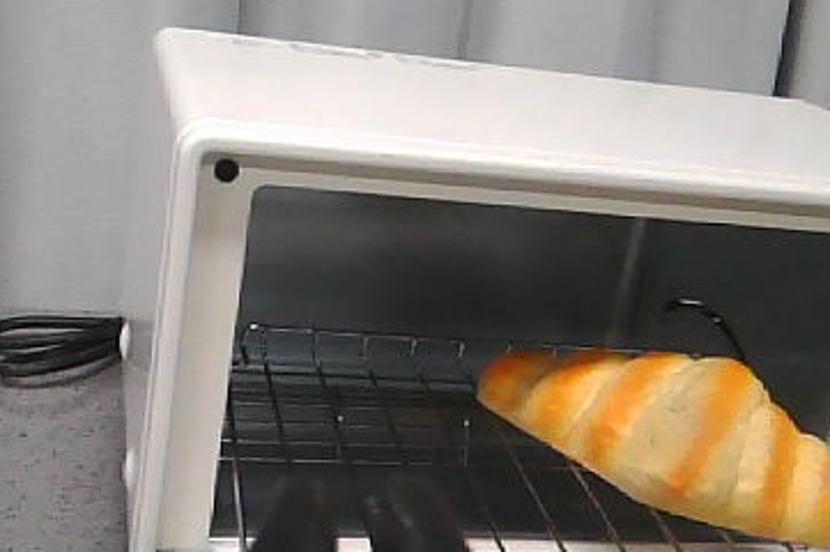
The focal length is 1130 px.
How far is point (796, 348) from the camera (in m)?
0.505
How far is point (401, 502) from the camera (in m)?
0.106
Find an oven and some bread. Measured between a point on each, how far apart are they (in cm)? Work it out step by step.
Oven: pixel (375, 224), depth ≈ 58.3 cm
Bread: pixel (688, 433), depth ≈ 41.7 cm
Offset across the image ≈ 13.7 cm
Depth offset = 58.3 − 41.7 = 16.6 cm
Distance = √(offset across the image² + depth offset²) = √(13.7² + 16.6²) = 21.5 cm
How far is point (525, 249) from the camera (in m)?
0.614
